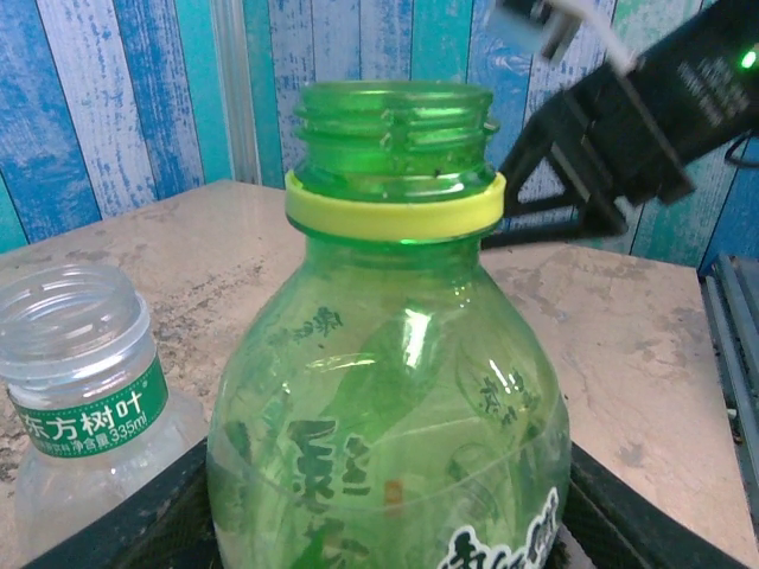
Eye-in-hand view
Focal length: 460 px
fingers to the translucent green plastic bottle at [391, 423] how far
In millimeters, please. The gap is 34 millimeters.
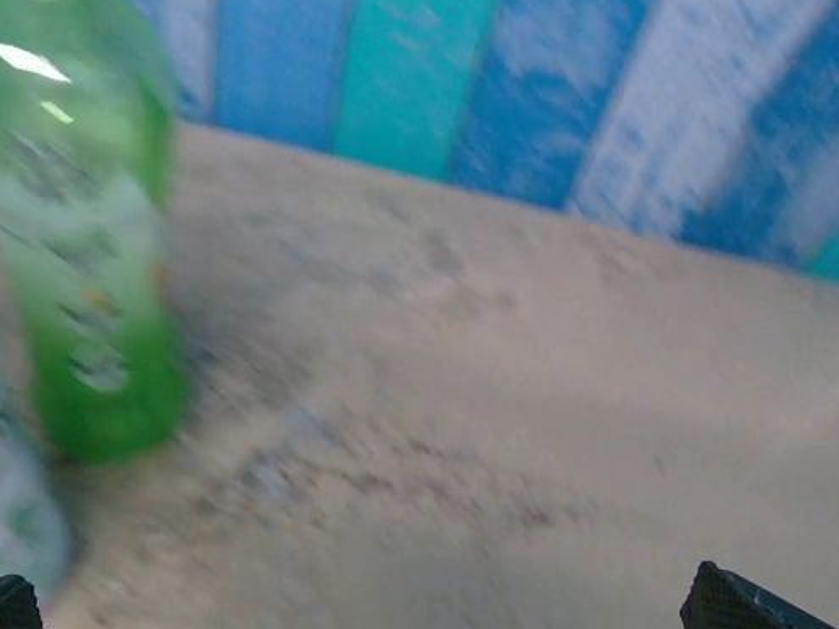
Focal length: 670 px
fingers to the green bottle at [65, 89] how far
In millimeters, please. The gap is 156 millimeters.
